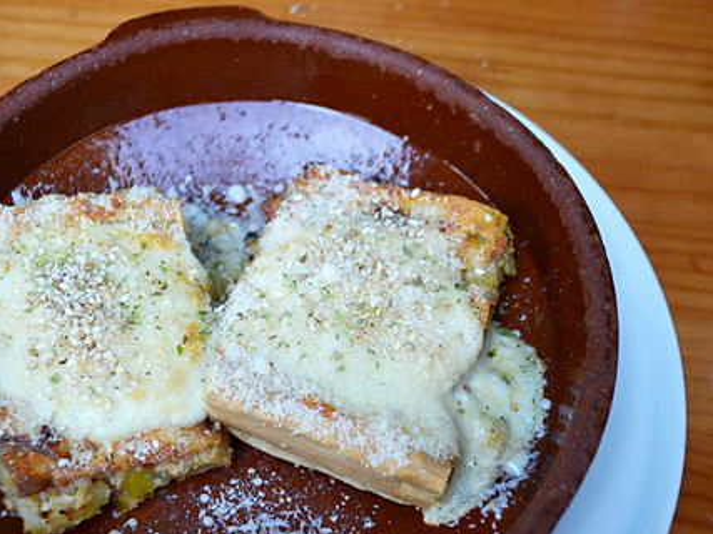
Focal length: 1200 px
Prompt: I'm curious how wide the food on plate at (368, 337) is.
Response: approximately 69 mm

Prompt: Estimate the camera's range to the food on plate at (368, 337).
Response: approximately 284 mm

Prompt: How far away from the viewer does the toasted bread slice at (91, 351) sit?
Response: approximately 279 mm

